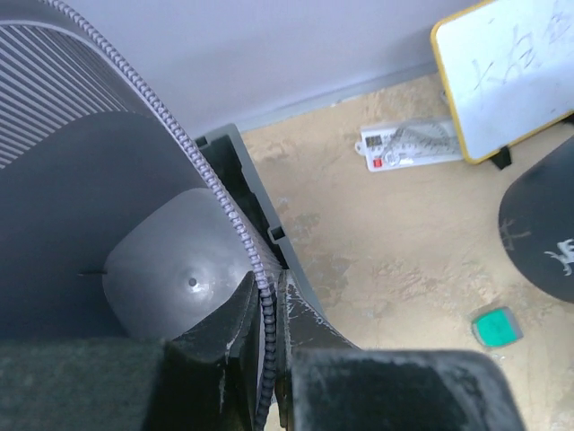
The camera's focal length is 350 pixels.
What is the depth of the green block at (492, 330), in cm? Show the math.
Real size ≈ 5.7 cm
Edge pixels: (477, 338), (515, 319)
Size in the image = √((515 − 477)² + (338 − 319)²) = 42 px
Depth = focal length × real size / size in the image = 350 × 5.7 / 42 = 47.5 cm
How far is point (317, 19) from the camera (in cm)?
47.9
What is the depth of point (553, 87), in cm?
53.6
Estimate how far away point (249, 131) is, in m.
0.599
